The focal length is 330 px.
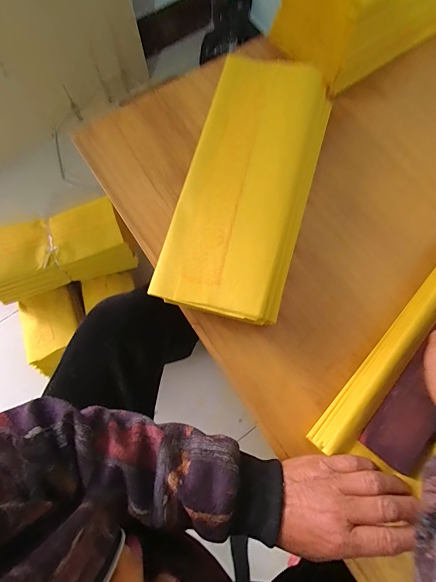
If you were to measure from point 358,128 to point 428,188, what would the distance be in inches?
4.76

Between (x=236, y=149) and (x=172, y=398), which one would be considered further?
(x=172, y=398)

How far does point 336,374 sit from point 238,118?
1.037ft

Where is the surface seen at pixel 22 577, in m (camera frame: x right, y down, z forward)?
(-0.095, 0.139, 0.160)

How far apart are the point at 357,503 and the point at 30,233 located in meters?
0.68

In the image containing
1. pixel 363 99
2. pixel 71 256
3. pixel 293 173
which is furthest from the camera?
pixel 71 256

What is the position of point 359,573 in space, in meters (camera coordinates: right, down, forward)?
(0.142, 0.283, 0.330)

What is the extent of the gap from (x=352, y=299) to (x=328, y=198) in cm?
13.3

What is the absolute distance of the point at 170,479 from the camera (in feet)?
0.90

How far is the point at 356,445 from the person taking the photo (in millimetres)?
315

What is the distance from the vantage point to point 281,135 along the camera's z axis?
0.37 metres

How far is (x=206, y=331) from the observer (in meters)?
0.39

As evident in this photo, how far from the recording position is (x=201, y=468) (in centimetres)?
28.4

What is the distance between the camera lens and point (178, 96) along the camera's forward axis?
479 millimetres

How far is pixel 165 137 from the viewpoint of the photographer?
45.3 centimetres

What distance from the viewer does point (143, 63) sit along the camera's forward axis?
1.01 m

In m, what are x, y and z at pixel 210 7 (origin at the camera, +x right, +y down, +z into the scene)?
(-0.024, -0.943, 1.094)

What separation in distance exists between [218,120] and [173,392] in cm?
58.2

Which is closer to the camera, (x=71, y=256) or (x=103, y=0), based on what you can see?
(x=71, y=256)

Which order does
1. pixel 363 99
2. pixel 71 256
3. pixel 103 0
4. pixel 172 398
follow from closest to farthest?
pixel 363 99
pixel 71 256
pixel 172 398
pixel 103 0

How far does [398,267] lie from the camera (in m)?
0.39

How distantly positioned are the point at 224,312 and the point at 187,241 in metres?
0.09
